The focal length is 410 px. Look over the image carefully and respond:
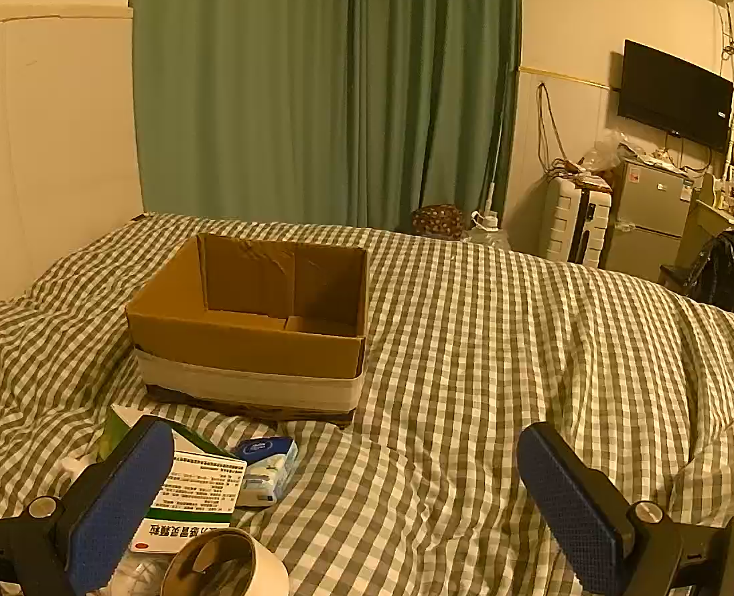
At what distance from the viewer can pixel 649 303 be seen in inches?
21.52

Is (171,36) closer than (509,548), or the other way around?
(509,548)

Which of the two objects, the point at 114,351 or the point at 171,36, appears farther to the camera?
the point at 171,36

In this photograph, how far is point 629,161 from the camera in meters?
1.544

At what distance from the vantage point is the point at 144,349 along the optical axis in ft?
1.109

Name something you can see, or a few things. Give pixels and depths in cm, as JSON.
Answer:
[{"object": "white tape roll", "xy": [224, 584], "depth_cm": 20.2}, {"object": "open cardboard box", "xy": [250, 313], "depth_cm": 52.9}, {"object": "checked bedspread", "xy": [514, 361], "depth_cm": 47.1}, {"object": "small blue packet", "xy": [267, 468], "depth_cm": 29.2}, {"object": "small fridge", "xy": [649, 217], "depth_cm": 159.7}, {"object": "suitcase", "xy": [579, 221], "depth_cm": 169.0}]

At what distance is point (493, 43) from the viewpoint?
6.207 feet

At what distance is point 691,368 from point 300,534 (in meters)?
0.517

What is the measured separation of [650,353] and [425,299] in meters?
0.323

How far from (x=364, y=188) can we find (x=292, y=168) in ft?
2.680

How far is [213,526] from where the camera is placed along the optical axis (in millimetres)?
237

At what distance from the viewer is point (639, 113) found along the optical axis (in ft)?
5.506

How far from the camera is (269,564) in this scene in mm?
196

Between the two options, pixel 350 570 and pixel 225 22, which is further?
pixel 225 22

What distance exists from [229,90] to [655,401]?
1.318 metres

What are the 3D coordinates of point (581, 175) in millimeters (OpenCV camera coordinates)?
(1032, -585, 1726)

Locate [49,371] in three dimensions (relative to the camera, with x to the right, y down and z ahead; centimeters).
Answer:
(-39.8, 9.2, 40.0)

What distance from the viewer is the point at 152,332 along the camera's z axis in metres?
0.328
